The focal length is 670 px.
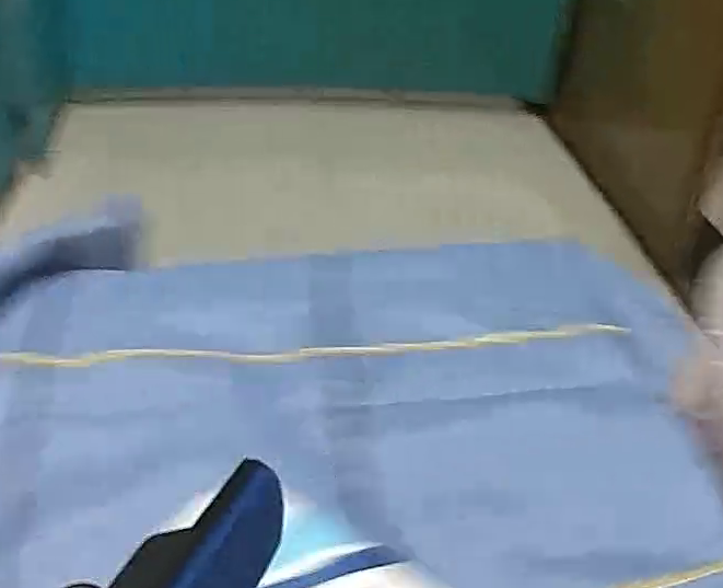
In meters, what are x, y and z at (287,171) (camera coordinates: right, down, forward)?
(-0.161, -0.252, 1.395)

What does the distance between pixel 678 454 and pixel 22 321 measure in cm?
35.5

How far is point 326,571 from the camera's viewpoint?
0.197 m

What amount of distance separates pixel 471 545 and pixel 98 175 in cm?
128.9

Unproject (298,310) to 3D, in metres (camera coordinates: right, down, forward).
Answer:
(-0.035, 0.009, 0.372)

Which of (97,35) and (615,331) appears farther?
(97,35)

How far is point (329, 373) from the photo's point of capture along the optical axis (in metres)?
0.334

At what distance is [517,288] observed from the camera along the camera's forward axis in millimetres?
389

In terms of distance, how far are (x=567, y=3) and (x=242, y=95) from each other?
0.841 m

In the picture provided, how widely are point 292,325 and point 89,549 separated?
0.531 ft

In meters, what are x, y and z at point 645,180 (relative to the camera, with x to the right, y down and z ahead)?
(0.561, -0.231, 1.246)

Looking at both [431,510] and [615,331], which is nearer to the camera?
[431,510]

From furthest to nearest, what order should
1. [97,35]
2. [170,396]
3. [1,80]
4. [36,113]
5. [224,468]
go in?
[97,35] → [36,113] → [1,80] → [170,396] → [224,468]

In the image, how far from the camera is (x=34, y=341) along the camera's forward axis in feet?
1.115

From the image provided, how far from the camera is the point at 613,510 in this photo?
26.5 centimetres

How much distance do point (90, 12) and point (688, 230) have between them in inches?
55.45

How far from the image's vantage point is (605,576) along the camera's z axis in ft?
0.786

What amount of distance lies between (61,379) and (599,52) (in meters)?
1.435

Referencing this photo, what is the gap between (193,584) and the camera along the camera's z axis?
84mm

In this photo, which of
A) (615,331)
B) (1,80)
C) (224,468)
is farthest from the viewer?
(1,80)

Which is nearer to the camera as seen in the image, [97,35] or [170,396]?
[170,396]

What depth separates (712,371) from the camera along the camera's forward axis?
287mm

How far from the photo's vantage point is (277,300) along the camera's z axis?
37.7 cm
